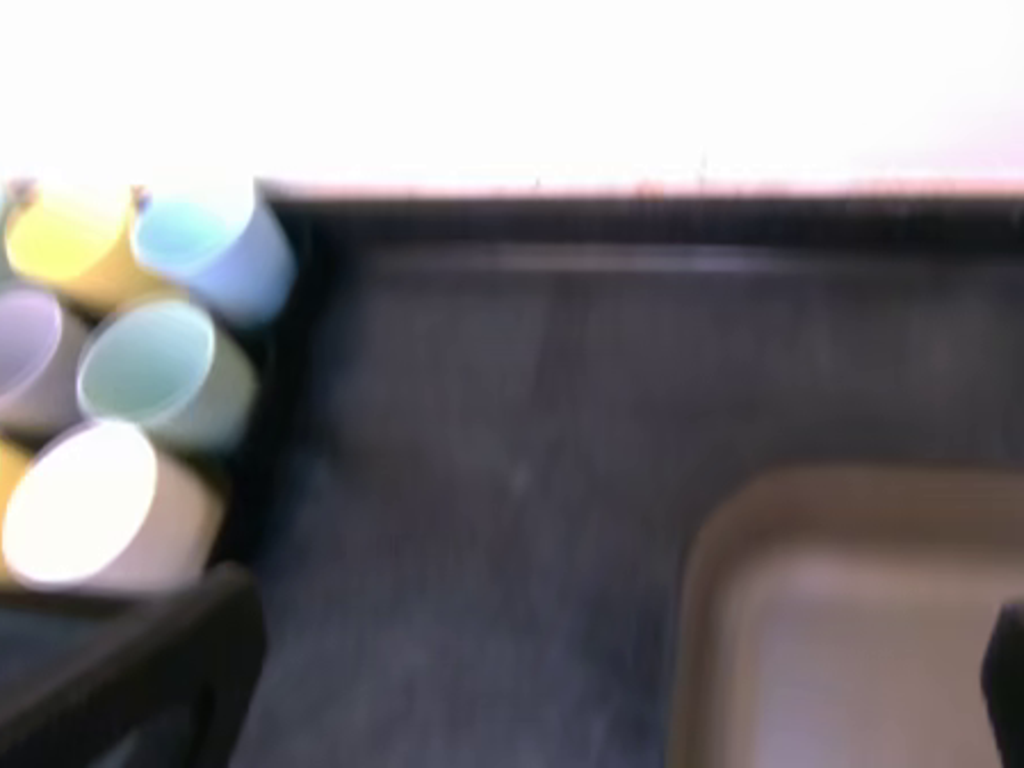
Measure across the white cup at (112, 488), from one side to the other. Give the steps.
Actual size ≈ 8.3 cm
Opposite edges: (112, 422), (112, 591)
Size in the image = 591 − 422 = 169 px
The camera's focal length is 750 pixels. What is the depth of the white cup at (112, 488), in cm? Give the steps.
Distance from the camera = focal length × actual size ÷ size in the image = 750 × 8.3 ÷ 169 = 36.8 cm
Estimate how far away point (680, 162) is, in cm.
43.2
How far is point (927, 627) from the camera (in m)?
0.365
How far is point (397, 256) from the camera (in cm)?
50.7
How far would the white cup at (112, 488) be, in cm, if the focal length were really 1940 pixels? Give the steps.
Distance from the camera = focal length × actual size ÷ size in the image = 1940 × 8.3 ÷ 169 = 95.3 cm
